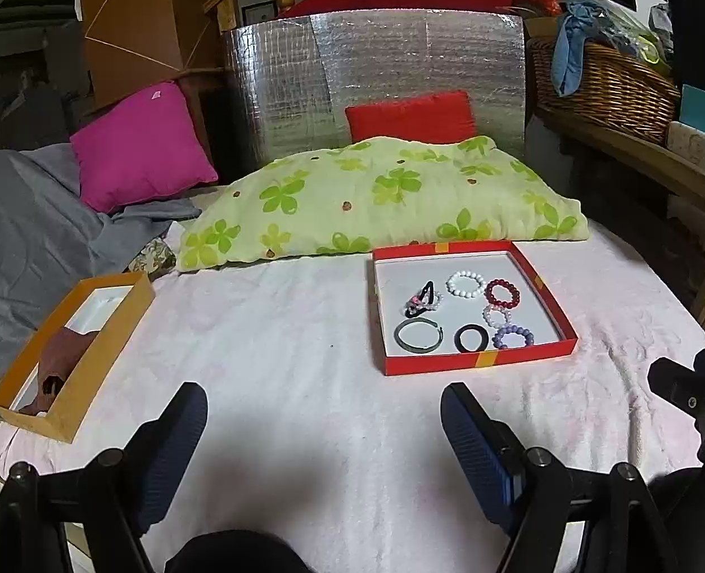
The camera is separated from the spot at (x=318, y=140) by one hundred fourteen centimetres.
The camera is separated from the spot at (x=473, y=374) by forty centimetres.
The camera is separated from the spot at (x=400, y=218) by sixty-four centimetres.
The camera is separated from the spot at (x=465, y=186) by sixty-four centimetres.
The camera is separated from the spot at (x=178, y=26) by seventy-three centimetres.
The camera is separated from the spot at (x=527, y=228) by sixty-four centimetres.
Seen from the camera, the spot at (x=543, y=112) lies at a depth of ninety-two centimetres.
